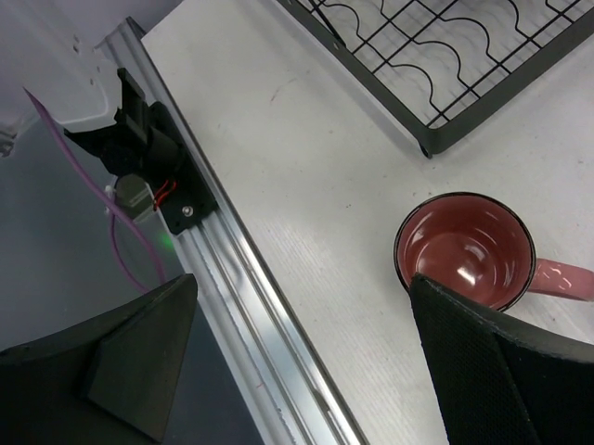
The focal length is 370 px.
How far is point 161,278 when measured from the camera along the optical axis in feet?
1.34

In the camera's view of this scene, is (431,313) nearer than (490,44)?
Yes

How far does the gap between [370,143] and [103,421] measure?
37.2 cm

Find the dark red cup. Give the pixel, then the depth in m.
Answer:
[464,251], 0.307 m

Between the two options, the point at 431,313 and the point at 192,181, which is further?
the point at 192,181

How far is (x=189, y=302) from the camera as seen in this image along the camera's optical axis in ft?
0.46

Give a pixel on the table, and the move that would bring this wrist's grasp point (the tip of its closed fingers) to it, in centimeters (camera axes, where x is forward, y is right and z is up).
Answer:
[307, 168], offset (27.6, 0.5, 8.8)

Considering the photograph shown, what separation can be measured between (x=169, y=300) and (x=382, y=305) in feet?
0.91

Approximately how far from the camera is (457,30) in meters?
0.39

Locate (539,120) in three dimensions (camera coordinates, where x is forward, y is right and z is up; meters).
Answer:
(0.351, 0.229, 0.104)

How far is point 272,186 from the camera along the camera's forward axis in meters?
0.44

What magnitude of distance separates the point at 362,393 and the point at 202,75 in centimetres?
45.7

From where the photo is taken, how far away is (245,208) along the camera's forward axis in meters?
0.44

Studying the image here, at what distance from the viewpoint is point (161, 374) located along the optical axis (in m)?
0.11

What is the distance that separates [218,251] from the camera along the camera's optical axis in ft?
1.43

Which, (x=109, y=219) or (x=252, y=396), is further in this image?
(x=109, y=219)

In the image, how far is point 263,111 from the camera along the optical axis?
0.47m

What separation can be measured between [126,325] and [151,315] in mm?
14

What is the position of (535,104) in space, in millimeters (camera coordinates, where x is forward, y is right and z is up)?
(356, 228, 122)
